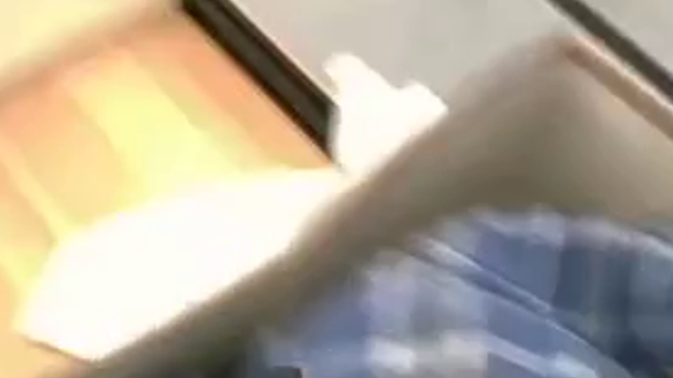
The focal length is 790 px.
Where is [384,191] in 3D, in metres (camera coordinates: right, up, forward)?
(0.018, -0.001, 0.285)

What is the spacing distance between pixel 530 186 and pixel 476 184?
26 mm

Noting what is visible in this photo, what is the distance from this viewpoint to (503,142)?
0.330 meters

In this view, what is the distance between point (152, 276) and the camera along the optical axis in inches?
17.78

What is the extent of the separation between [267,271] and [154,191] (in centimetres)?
25.7

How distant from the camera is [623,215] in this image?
12.27 inches

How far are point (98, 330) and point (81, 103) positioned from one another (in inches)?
6.67

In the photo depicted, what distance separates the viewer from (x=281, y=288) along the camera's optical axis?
0.271 metres

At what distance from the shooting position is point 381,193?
28.5 centimetres

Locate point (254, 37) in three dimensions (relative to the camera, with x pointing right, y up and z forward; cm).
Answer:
(-5.4, 10.1, 55.2)

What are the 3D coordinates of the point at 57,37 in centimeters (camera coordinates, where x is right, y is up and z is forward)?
(-17.4, 9.3, 52.2)

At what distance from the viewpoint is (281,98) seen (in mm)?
549

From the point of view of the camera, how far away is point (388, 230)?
303 millimetres

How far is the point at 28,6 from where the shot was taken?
491mm

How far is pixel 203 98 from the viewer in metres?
0.547
